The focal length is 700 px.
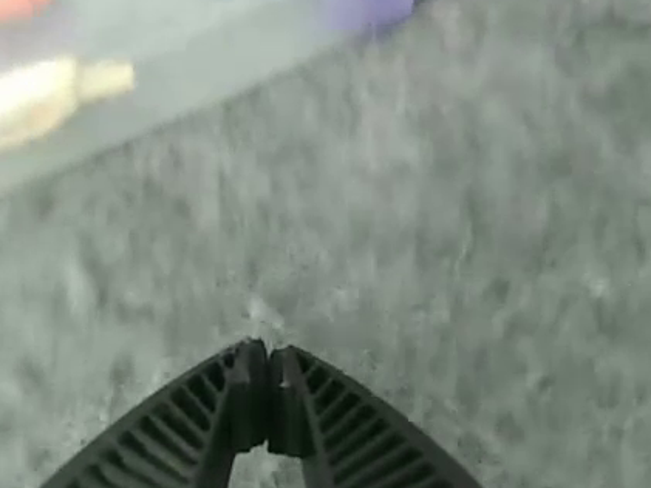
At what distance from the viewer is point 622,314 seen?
0.147 m

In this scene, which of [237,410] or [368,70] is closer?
[237,410]

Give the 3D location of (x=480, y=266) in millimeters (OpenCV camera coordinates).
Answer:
(32, 5, 147)

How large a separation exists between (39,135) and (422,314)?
8.9 centimetres

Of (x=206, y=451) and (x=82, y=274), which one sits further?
(x=82, y=274)

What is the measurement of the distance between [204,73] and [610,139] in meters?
0.087

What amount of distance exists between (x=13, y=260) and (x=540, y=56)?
0.119 metres

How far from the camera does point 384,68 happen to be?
0.494 ft

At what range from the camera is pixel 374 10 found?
15.1cm

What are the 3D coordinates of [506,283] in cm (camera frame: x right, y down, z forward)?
(3.7, 0.8, 14.7)

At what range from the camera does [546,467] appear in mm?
144

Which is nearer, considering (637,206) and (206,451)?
(206,451)

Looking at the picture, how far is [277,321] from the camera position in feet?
0.476

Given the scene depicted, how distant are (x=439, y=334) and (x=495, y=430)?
2.2 centimetres

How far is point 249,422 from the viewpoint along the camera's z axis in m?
0.116

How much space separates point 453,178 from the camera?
0.149 metres

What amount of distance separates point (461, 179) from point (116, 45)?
0.079 m

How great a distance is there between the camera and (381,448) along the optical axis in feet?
0.334

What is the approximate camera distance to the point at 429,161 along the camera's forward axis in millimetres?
149

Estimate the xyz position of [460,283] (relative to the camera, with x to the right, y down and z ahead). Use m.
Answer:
(0.028, 0.008, 0.147)
